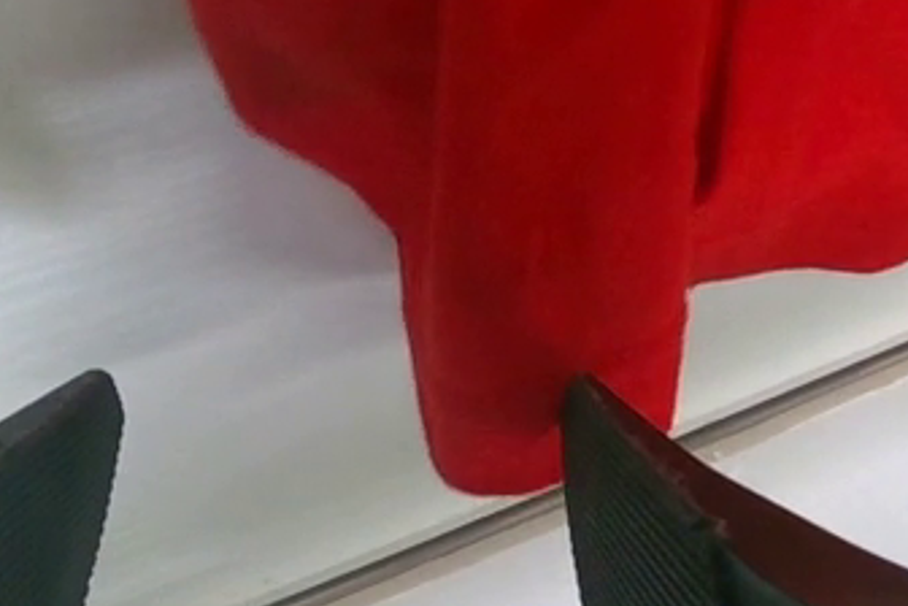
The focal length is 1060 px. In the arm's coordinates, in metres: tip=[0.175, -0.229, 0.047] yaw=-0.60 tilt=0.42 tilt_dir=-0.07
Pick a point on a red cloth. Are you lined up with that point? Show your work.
Red cloth: pixel (593, 14)
Going straight down, the gripper lands at: (254, 229)
Gap right in the picture ≈ 0.038 m
Gap up in the picture ≈ 0.047 m
Picture right, in the arm's axes = (cos(yaw), sin(yaw)) = (cos(-0.60), sin(-0.60)) = (0.825, -0.565)
Picture up, in the arm's axes = (-sin(yaw), cos(yaw)) = (0.565, 0.825)
Move = gap right × picture right + gap up × picture up = 0.038 × (0.825, -0.565) + 0.047 × (0.565, 0.825) = (0.058, 0.017) m
Goal = tip + move = (0.175, -0.229) + (0.058, 0.017) = (0.233, -0.212) m
Distance to move = √(0.058² + 0.017²) = 0.060 m
Lined up (within 0.02 m)? 0.060 ≥ 0.02, so no
